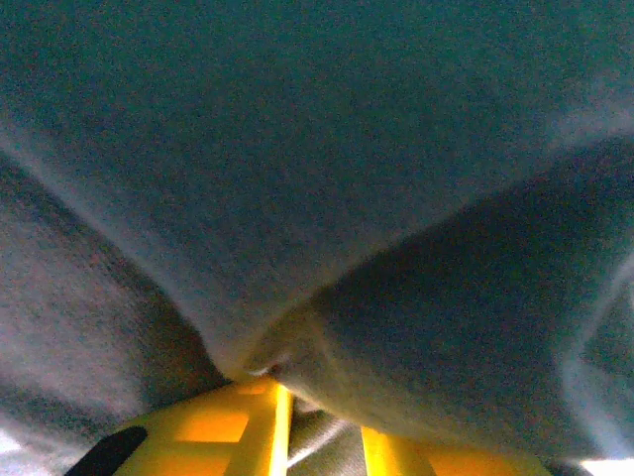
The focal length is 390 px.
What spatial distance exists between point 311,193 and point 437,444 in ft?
0.143

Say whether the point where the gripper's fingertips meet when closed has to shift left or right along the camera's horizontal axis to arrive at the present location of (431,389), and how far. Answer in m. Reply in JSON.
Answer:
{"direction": "right", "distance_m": 0.018}

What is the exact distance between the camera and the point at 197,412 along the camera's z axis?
7.0 cm

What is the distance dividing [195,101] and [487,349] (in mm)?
63

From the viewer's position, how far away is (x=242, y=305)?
7.7 cm

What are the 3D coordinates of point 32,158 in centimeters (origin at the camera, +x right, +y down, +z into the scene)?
(-5.0, -1.5, 6.7)

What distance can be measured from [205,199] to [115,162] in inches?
0.67

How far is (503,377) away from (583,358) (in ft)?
0.050

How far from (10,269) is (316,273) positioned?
2.42 inches

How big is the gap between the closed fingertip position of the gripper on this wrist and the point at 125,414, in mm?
51

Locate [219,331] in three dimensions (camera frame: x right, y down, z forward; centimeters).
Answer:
(-2.1, 1.9, 8.2)

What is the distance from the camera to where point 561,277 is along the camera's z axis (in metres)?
0.063

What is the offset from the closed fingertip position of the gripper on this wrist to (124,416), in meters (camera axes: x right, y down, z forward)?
(-0.050, 0.009, 0.004)

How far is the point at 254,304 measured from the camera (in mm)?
76

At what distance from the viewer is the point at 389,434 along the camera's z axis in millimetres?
61

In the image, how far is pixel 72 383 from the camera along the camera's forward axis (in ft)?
0.307

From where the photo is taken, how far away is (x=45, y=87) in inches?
2.38

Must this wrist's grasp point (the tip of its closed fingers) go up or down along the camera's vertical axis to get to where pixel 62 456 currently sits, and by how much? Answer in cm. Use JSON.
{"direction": "down", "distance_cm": 2.6}

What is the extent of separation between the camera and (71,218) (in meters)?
0.074

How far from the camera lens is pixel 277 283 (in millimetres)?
73

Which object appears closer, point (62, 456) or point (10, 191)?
point (10, 191)

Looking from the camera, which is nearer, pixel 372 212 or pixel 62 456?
pixel 372 212

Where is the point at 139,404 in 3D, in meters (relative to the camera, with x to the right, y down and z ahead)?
(-0.044, 0.039, 0.094)
